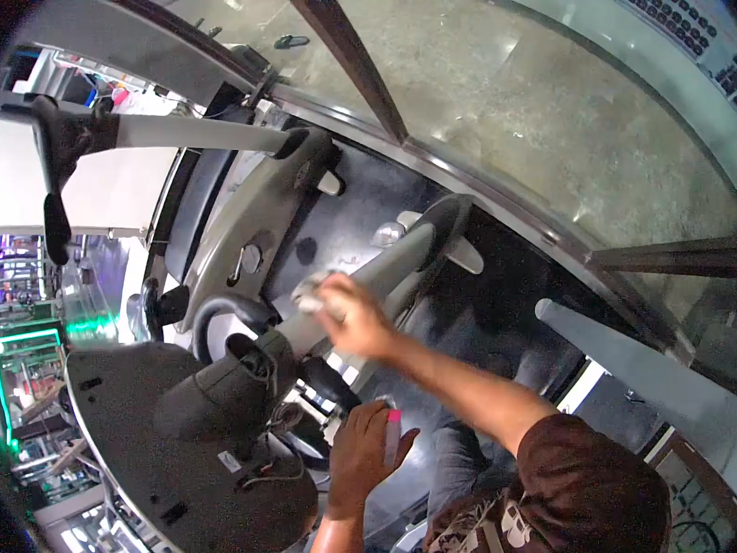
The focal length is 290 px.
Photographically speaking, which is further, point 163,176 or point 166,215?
point 166,215

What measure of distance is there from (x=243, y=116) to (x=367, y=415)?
172.6cm

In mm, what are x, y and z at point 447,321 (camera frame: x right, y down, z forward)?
(368, 210, 1285)

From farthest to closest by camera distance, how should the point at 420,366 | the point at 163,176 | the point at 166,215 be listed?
the point at 166,215 → the point at 163,176 → the point at 420,366

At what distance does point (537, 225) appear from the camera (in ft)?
3.48

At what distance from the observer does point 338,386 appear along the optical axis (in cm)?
38.8

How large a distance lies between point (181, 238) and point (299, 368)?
156.1cm

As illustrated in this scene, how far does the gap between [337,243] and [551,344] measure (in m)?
1.19

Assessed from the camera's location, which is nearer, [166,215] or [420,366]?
[420,366]

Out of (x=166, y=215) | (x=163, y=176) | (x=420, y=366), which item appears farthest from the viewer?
(x=166, y=215)

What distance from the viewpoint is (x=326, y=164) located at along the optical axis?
55.60 inches

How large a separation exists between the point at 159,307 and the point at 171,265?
27.89 inches

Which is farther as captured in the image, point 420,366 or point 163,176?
point 163,176

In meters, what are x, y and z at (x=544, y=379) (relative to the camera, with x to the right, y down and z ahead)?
(0.862, 0.510, 1.144)

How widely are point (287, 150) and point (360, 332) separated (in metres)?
1.13

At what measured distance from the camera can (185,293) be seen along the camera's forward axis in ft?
3.50

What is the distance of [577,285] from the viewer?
3.384ft

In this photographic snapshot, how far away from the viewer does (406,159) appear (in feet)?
3.87

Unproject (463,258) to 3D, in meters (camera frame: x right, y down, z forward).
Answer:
(0.416, -0.080, 1.195)

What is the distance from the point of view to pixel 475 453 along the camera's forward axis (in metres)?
0.63

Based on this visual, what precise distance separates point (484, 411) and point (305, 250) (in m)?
1.29

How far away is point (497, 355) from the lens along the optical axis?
4.032 ft

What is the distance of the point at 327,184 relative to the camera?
1404 millimetres
